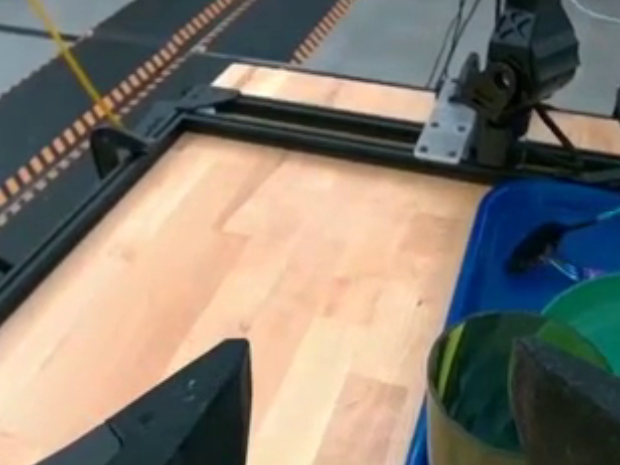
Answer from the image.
Please give distance of the surface at x=27, y=123 from the surface at x=415, y=319. Answer: 228.1 centimetres.
Is the surface at x=361, y=3 farther from the camera than the surface at x=588, y=286, or is it the other way around? Answer: The surface at x=361, y=3.
For the surface at x=27, y=123 and the surface at x=512, y=176, how much farther from the camera is the first? Answer: 178.5 centimetres.
Estimate the camera's range to the surface at x=596, y=15. Answer: 289.0 centimetres.
How long would a straight line from the surface at x=588, y=286 to the surface at x=361, y=3 be? Answer: 296.7 centimetres.
Could you figure out which of the surface at x=236, y=433 and the surface at x=415, y=319 is farther away? Answer: The surface at x=415, y=319.
If I drew a straight line from the surface at x=512, y=176 to the surface at x=596, y=15, how long would it be? Answer: 261.6 centimetres.
